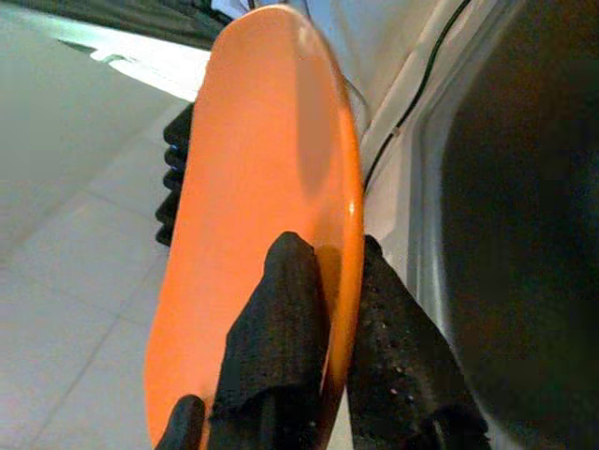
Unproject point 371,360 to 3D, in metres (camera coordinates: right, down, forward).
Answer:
(0.012, 0.023, 0.062)

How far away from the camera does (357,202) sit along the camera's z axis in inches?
2.85

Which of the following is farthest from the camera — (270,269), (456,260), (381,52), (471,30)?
(381,52)

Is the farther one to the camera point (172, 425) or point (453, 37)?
point (453, 37)

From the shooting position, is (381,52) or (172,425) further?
(381,52)

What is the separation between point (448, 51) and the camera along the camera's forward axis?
407 mm

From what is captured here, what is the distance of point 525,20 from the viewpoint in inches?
12.27

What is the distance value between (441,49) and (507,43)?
0.352 ft

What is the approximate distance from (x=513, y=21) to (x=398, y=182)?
0.18 metres

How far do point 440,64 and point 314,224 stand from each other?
1.269ft

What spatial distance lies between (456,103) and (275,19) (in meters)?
0.27

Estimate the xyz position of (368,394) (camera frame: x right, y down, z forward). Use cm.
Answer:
(1.1, 2.8, 6.1)

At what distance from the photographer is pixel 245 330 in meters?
0.07

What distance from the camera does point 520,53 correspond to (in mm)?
324

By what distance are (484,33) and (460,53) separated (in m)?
0.03

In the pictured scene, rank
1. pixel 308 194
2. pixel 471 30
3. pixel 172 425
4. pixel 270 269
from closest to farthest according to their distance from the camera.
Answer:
pixel 270 269
pixel 308 194
pixel 172 425
pixel 471 30

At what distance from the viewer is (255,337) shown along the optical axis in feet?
0.20

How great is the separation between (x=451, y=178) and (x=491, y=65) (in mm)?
111

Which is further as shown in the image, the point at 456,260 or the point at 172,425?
the point at 456,260

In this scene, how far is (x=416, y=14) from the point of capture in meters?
0.41

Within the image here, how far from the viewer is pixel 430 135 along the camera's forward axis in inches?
14.84

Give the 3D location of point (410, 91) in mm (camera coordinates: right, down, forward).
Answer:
(138, -162, 462)

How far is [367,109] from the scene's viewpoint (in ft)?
1.66
